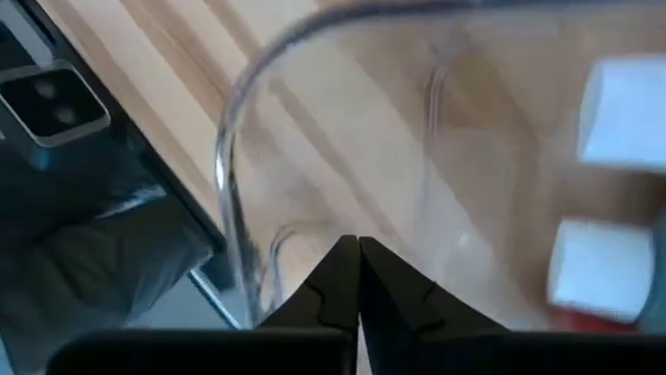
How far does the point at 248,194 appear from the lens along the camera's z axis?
22.0 centimetres

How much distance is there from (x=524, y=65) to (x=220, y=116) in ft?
0.471

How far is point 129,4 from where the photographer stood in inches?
7.65

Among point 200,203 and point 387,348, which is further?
point 200,203

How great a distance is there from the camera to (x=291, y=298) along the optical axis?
69mm

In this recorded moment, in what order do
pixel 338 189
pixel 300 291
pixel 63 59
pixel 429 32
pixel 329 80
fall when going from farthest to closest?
pixel 63 59 → pixel 338 189 → pixel 329 80 → pixel 429 32 → pixel 300 291

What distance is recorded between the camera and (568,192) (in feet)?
0.478

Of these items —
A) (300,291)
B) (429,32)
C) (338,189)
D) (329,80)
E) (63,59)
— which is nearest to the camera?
(300,291)

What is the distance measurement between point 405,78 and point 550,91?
0.051 m

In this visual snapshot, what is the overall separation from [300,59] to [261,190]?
0.078 metres

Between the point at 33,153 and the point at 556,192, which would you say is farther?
the point at 33,153

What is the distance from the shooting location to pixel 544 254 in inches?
6.31

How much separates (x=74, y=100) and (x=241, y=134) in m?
0.100

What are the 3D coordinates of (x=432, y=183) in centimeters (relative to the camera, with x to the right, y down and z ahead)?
(4.3, -0.2, 16.7)

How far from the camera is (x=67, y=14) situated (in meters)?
0.219

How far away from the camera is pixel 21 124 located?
19.2 centimetres

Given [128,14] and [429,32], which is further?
[128,14]

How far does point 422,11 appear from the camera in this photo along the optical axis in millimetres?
139

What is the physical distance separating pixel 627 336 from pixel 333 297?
0.141 ft

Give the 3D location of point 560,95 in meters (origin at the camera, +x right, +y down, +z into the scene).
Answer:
(0.077, -0.031, 0.132)

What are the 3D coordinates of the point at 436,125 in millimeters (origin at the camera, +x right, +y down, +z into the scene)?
(41, -25, 155)

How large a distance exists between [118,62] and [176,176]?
2.90 inches

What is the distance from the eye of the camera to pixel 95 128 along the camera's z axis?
0.701 feet
